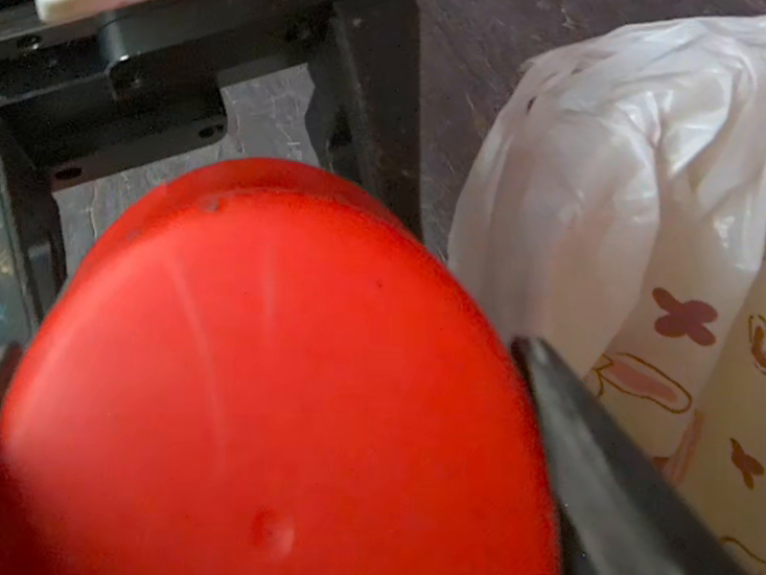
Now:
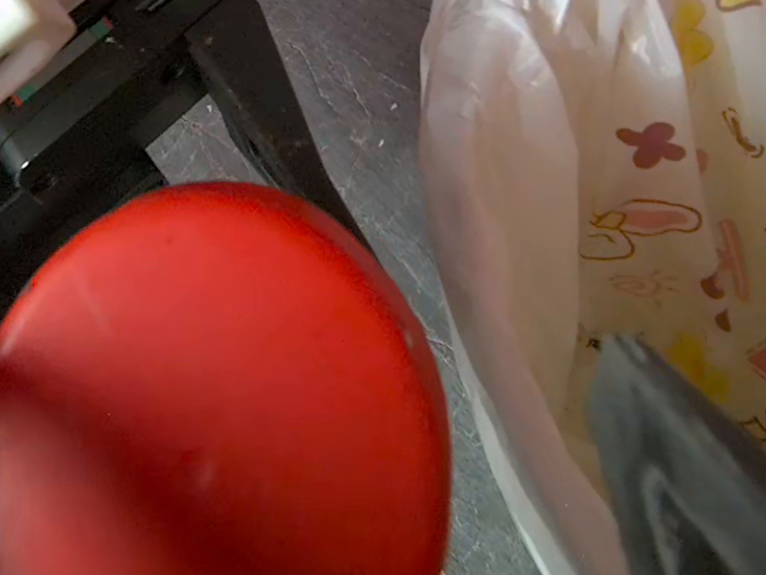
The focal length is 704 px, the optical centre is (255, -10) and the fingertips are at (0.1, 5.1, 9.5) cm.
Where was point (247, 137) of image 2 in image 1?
[344, 133]
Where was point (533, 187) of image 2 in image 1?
[576, 310]
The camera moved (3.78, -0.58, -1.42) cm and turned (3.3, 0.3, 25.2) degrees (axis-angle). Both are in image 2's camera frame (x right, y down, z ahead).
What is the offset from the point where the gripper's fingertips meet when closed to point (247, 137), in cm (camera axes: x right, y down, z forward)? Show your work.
Match in image 1: (344, 133)
Lens distortion: small
Without the rotation = (344, 133) rotated by (-3.3, -0.3, -25.2) degrees = (403, 123)
Parallax in x = 403 - 247 = 156 px
Pixels from centre = 403 - 255 = 148 px
Depth = (focal length * move right - pixels from centre * move ahead) / parallax = (704 * 3.78 - 148 * (-1.42)) / 156 = (2661.12 - (-210.16)) / 156 = 2871.28 / 156 = 18.4 cm
Right of the camera: about -0.2 cm
Down from the camera: about 3.6 cm
From the fingertips = (right, down, depth) - fingertips = (-0.2, 3.6, 18.4) - (0.1, 5.1, 9.5) = (-0.3, -1.5, 8.9) cm
Between the fingers? no
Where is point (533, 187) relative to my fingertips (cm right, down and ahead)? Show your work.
Match in image 1: (576, 310)
Lens distortion: small
Without the rotation = (576, 310) rotated by (-3.3, -0.3, -25.2) degrees = (695, 186)
Parallax in x = 695 - 533 = 162 px
Pixels from centre = 695 - 255 = 440 px
Depth = (focal length * move right - pixels from centre * move ahead) / parallax = (704 * 3.78 - 440 * (-1.42)) / 162 = (2661.12 - (-624.8)) / 162 = 3285.92 / 162 = 20.3 cm
Right of the camera: about 8.0 cm
Down from the camera: about 5.3 cm
From the fingertips = (right, down, depth) - fingertips = (8.0, 5.3, 20.3) - (0.1, 5.1, 9.5) = (7.9, 0.2, 10.8) cm
Between the fingers? no
